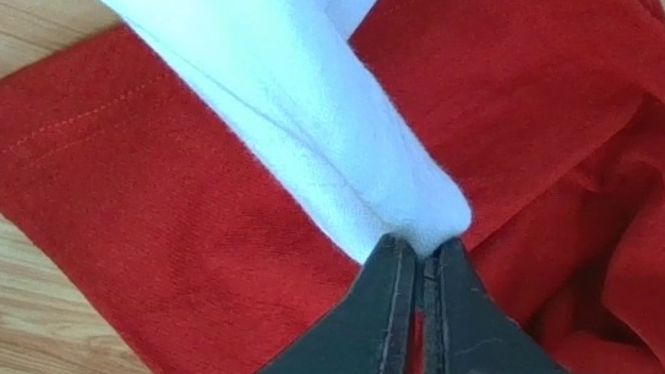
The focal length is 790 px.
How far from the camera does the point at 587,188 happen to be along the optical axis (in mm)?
210

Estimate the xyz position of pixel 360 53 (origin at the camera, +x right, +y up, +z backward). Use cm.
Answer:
(0.7, 3.1, -18.3)

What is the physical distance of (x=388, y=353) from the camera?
89 millimetres

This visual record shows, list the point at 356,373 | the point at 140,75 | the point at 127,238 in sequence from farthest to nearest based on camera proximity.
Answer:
the point at 127,238 > the point at 140,75 > the point at 356,373

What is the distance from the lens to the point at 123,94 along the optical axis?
7.07 inches

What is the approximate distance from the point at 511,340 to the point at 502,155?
109mm

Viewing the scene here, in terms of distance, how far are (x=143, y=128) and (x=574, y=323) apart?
12.3 centimetres

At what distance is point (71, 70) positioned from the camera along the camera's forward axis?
174 mm

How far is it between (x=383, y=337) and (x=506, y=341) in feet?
0.047

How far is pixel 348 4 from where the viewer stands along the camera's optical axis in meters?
0.175

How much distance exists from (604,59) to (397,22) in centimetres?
5.3

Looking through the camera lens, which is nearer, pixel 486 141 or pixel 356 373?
pixel 356 373

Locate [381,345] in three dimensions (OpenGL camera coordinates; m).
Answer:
(0.006, -0.018, -0.091)

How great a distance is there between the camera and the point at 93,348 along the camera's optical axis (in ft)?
0.759

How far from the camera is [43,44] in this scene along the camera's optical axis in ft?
0.568

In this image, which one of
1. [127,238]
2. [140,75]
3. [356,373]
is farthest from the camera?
[127,238]

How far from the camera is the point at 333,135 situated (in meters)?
0.141

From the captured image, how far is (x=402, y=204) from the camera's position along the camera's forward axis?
0.141 meters

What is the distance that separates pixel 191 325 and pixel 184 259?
0.067 ft

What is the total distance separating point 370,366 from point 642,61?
0.424 feet

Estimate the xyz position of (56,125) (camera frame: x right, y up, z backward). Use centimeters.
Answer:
(-6.1, 1.4, -18.2)

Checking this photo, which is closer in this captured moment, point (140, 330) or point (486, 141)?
point (486, 141)

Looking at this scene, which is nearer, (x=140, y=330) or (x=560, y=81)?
(x=560, y=81)
